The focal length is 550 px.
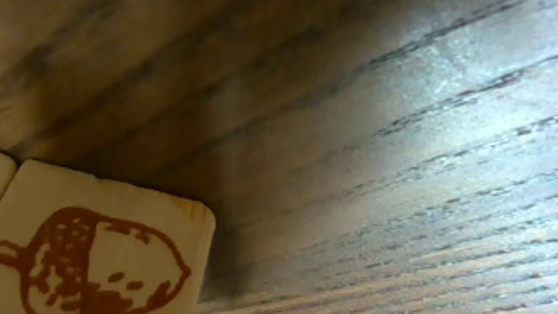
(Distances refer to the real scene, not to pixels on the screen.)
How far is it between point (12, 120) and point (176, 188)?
2.5 cm

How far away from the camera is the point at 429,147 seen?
0.07 metres

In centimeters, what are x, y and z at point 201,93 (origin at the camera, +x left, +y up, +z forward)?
(1.0, 0.8, 6.8)

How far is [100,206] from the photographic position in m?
0.08

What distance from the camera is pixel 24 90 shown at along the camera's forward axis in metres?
0.07

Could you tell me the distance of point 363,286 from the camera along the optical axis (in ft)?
0.31

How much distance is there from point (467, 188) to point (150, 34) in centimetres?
4.5

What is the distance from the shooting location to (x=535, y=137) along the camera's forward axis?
68mm

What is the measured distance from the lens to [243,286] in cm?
9.7

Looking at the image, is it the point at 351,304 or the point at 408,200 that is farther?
the point at 351,304

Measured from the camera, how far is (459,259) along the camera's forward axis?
86 mm

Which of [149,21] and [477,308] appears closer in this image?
[149,21]

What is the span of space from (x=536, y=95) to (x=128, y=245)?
0.178 ft

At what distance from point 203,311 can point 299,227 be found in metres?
0.03

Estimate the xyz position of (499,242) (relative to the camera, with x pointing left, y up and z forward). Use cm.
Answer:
(-3.2, -1.3, 8.2)

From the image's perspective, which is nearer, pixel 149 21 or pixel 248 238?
pixel 149 21

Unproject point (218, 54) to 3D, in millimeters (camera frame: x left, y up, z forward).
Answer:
(7, 12, 64)

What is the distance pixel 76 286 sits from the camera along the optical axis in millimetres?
70

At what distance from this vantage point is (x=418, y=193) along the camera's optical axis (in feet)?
0.25

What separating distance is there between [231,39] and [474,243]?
1.89 inches

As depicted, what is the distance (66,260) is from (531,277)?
0.07 meters
